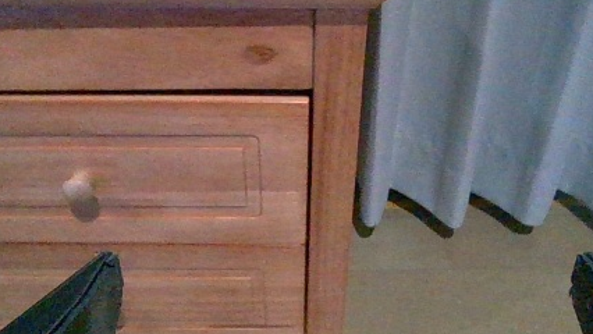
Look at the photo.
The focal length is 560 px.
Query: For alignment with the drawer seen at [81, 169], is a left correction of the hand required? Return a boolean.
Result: True
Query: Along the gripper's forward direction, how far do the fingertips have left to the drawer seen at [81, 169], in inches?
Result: 12.2
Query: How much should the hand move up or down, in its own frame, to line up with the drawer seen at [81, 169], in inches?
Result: down: 6.8
